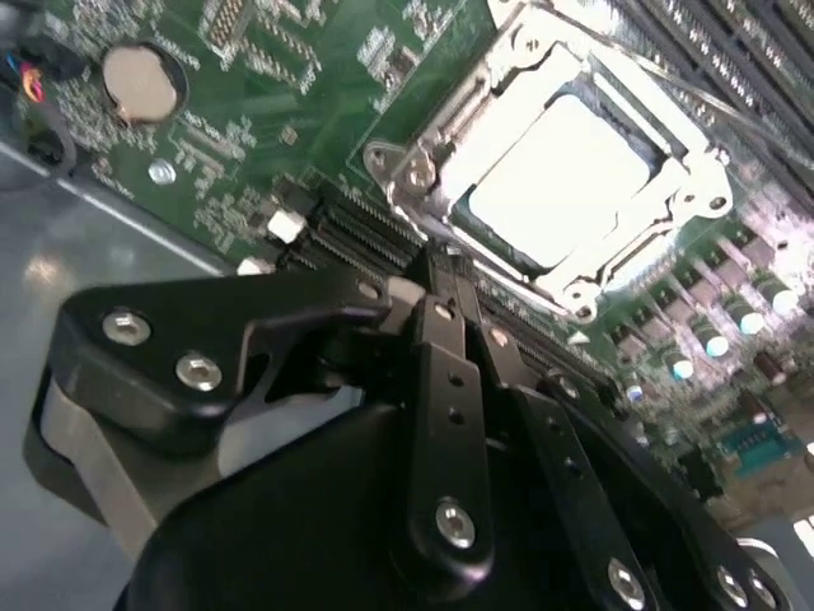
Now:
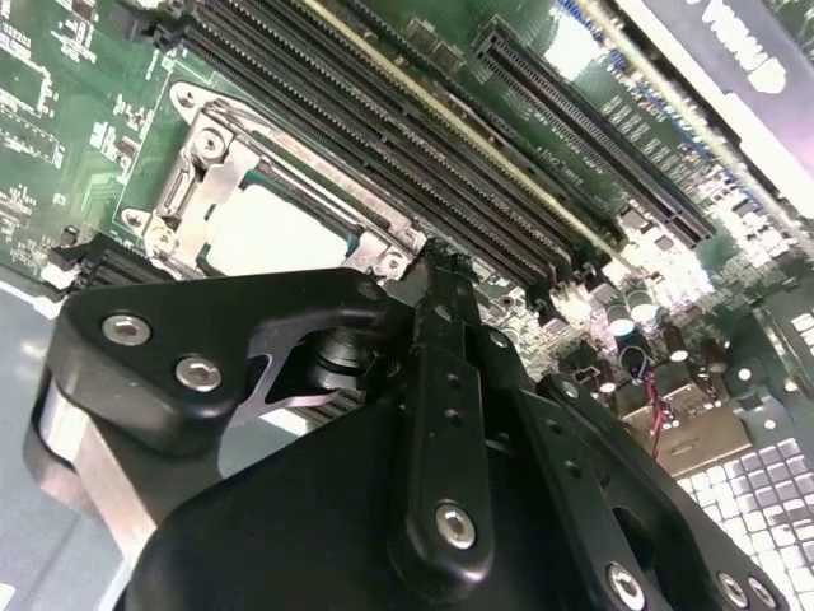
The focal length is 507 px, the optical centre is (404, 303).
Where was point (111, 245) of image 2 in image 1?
[333, 195]
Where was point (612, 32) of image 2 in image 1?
out of view
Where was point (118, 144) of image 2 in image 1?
[395, 58]
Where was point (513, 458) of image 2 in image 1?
on the gripper
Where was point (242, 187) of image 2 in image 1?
[548, 104]
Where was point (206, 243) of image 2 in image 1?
[473, 183]
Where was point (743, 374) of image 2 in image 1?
out of view
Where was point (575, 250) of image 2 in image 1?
out of view
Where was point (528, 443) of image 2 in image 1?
on the gripper
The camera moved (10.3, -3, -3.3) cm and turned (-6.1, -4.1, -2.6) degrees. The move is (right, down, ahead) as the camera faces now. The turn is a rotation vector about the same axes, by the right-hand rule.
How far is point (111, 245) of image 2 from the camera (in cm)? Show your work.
Match in image 1: (333, 195)
Lens distortion: small
Corrected for the turn = (333, 195) rotated by (6.1, 4.1, 2.6) degrees = (374, 136)
Shift in x = 374 − 111 = 263 px
Pixels from centre = 374 − 404 = -30 px
Depth = (focal length × move right − pixels from centre × move ahead) ÷ shift = (507 × 10.3 − (-30) × (-3.3)) ÷ 263 = (5222.1 − 99) ÷ 263 = 5123.1 ÷ 263 = 19.5 cm
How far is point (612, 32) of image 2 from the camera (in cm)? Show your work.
Match in image 1: out of view, so can't triangulate
Depth ≈ 6.5 cm
